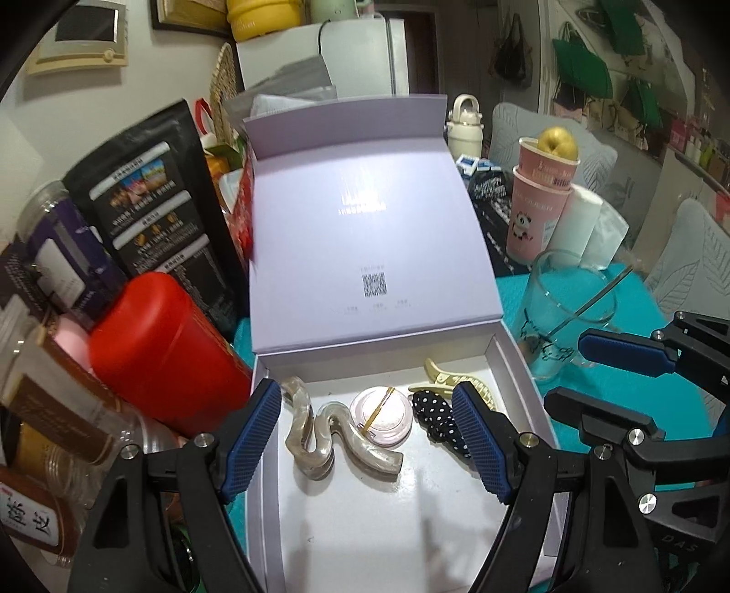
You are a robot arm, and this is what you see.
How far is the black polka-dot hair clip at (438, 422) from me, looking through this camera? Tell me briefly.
Measured from the camera, the black polka-dot hair clip at (438, 422) is 20.8 centimeters away.
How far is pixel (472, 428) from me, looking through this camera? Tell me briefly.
Measured from the camera, pixel (472, 428) is 9.1 centimeters away.
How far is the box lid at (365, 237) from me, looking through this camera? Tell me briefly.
Measured from the camera, the box lid at (365, 237) is 24.7 centimeters away.
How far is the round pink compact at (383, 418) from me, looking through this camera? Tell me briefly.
Measured from the camera, the round pink compact at (383, 418) is 22.6 centimeters away.
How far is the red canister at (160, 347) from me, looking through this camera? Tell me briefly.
Measured from the camera, the red canister at (160, 347) is 14.4 centimeters away.
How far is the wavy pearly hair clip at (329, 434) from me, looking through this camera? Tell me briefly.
Measured from the camera, the wavy pearly hair clip at (329, 434) is 19.6 centimeters away.
